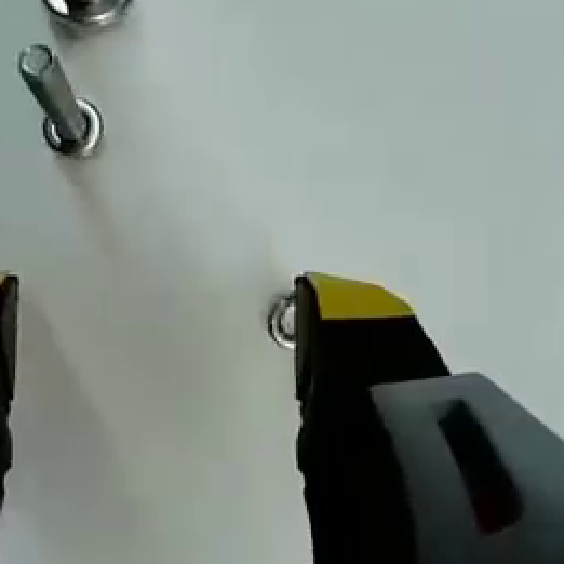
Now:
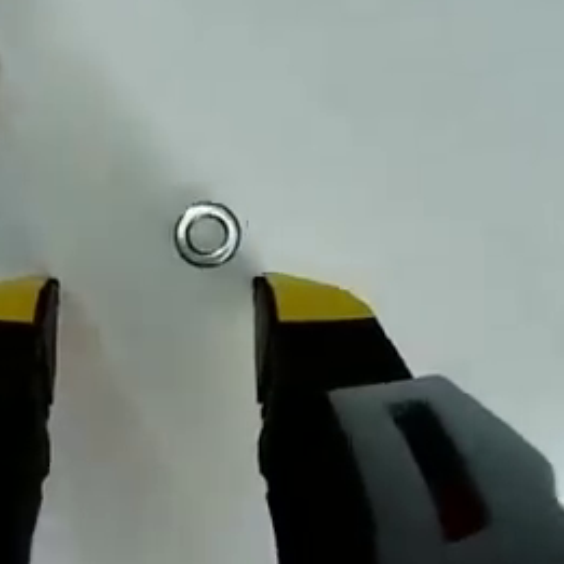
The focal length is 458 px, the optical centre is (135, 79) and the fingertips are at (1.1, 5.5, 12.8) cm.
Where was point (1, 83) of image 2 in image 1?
[105, 166]
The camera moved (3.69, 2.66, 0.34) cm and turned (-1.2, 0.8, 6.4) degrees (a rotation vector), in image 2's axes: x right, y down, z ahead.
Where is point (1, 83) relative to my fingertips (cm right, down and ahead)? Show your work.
Same point in image 1: (105, 166)
Lens distortion: small
Without the rotation = (105, 166) rotated by (1.2, -0.8, -6.4) degrees = (108, 159)
Parallax in x = 108 - 1 = 107 px
Pixels from centre = 108 - 135 = -27 px
Depth = (focal length * move right - pixels from centre * move ahead) / parallax = (458 * 3.69 - (-27) * 0.34) / 107 = (1690.02 - (-9.18)) / 107 = 1699.2 / 107 = 15.9 cm
Right of the camera ~ -4.8 cm
Down from the camera ~ 0.1 cm
Offset = (right, down, depth) - fingertips = (-4.8, 0.1, 15.9) - (1.1, 5.5, 12.8) = (-5.9, -5.4, 3.1) cm
Is that point where the fingertips would close? no
